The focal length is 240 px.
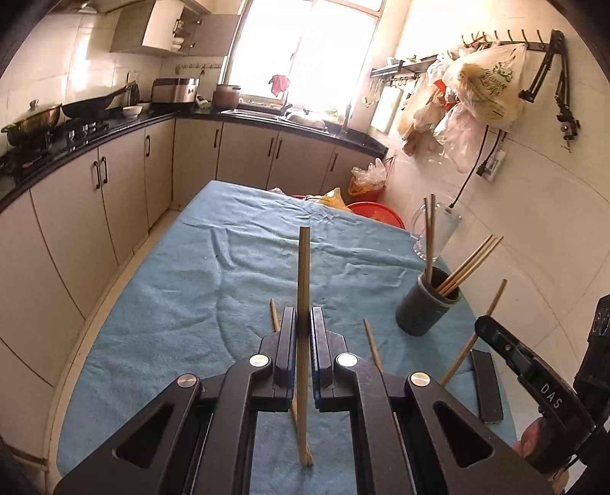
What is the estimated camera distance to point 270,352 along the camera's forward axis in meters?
0.085

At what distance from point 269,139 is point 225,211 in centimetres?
107.2

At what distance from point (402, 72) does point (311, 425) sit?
5.689ft

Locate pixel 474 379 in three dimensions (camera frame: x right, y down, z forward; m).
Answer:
(0.317, 0.233, 0.300)

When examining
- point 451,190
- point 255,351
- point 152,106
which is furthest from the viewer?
point 152,106

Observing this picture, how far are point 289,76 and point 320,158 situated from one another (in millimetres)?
915

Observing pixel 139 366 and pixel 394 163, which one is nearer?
pixel 139 366

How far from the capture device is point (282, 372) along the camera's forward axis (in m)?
0.072

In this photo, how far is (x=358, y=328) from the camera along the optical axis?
348 mm

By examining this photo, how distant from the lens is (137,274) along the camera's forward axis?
29.5cm

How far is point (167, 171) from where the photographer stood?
4.518 ft

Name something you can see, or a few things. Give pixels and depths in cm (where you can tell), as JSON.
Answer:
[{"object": "clear glass jug", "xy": [439, 232]}, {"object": "red basin", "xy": [378, 213]}, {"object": "holder", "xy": [427, 305], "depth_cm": 32.4}, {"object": "blue cloth", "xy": [214, 297], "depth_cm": 31.7}, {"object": "wooden chopstick", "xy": [304, 274], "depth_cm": 12.2}]

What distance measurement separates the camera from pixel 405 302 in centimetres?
36.9

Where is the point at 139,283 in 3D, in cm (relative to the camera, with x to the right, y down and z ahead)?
(-24.4, 4.5, 28.6)

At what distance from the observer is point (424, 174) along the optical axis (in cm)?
94.6

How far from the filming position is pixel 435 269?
0.362 metres

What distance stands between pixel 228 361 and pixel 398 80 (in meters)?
1.840

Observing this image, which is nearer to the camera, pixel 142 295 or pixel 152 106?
pixel 142 295
